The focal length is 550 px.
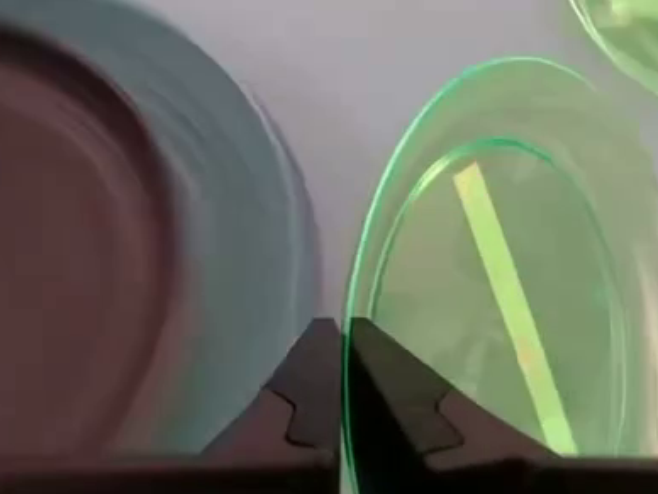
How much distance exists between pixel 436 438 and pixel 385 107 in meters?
0.219

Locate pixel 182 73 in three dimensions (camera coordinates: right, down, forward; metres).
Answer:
(-0.058, -0.068, 0.215)

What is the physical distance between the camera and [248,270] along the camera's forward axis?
190mm

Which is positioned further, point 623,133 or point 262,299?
point 623,133

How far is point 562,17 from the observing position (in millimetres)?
302

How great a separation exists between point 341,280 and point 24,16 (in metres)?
0.160

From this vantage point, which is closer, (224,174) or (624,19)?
(224,174)

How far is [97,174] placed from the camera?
20.0cm

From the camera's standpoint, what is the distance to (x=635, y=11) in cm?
31.1

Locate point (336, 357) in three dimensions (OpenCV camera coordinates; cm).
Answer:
(0.1, 1.7, 8.5)

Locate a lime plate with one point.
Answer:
(507, 279)

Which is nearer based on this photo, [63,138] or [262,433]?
[262,433]

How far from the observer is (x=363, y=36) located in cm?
27.7

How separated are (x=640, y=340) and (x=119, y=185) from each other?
0.223m

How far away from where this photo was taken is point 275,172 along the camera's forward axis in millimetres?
204

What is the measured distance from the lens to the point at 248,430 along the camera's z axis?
0.062 meters

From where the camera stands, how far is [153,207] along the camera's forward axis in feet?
0.646

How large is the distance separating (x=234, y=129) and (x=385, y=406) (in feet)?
0.519
